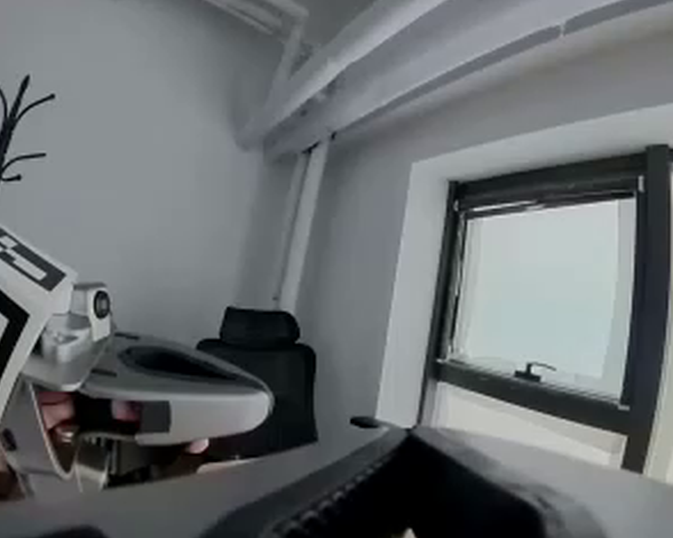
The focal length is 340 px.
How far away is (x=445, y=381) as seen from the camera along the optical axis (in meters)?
1.434

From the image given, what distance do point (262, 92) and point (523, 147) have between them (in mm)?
1807

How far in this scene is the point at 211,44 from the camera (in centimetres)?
200.7

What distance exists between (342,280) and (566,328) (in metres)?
1.058

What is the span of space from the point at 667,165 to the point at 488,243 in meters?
0.796

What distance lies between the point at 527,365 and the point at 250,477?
1.376 metres

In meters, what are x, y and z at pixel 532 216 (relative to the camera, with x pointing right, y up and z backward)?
(0.799, 0.218, -1.256)

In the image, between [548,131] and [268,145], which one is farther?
[268,145]

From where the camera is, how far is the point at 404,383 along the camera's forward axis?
4.702 ft

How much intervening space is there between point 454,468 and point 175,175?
2.195 metres

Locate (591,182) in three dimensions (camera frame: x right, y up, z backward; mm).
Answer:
(891, 311, -983)

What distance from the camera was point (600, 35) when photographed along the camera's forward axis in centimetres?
66.3

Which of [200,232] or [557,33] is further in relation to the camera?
[200,232]

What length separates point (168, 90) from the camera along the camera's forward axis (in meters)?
1.903

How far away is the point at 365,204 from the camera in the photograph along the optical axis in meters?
1.678

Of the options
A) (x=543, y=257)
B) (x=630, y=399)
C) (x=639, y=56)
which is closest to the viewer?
(x=639, y=56)

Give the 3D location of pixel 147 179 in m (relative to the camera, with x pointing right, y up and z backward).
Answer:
(-1.088, 0.493, -1.879)

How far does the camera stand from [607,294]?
0.952 metres

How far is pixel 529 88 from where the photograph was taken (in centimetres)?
94.2

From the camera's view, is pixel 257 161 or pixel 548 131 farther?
pixel 257 161

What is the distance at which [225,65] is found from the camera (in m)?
2.060

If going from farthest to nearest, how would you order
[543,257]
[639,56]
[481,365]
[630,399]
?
[481,365] > [543,257] > [630,399] > [639,56]

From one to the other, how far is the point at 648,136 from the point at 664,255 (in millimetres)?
371
